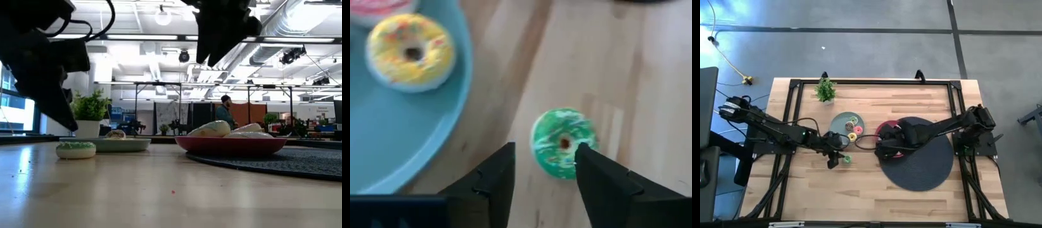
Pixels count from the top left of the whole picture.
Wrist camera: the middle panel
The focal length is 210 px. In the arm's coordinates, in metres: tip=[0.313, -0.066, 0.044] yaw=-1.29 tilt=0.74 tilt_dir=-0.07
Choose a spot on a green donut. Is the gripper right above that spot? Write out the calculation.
Green donut: pixel (563, 142)
Spot straight below the gripper: (535, 160)
Error right in the image ≈ 0.020 m
Error up in the image ≈ 0.012 m
Image right, in the arm's axes = (cos(yaw), sin(yaw)) = (cos(-1.29), sin(-1.29)) = (0.277, -0.961)
Image up, in the arm's axes = (-sin(yaw), cos(yaw)) = (0.961, 0.277)
Move = error right × image right + error up × image up = 0.020 × (0.277, -0.961) + 0.012 × (0.961, 0.277) = (0.017, -0.016) m
Target = tip + move = (0.313, -0.066) + (0.017, -0.016) = (0.330, -0.082) m
Length of the move = √(0.017² + (-0.016)²) = 0.023 m
Lined up (within 0.02 m)? 0.023 ≥ 0.02, so no
